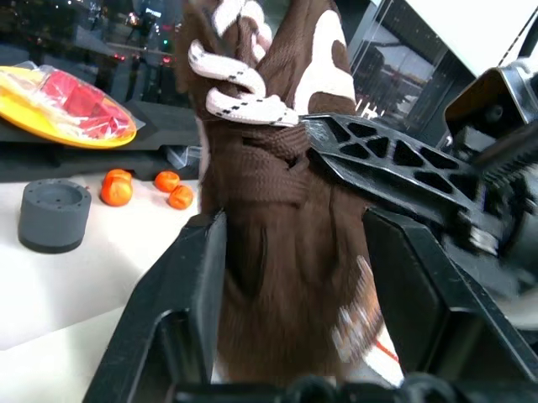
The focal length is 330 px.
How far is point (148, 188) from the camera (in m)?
0.561
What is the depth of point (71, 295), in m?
0.315
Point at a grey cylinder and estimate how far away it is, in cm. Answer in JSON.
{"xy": [55, 215], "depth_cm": 32.6}
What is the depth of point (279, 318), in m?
0.099
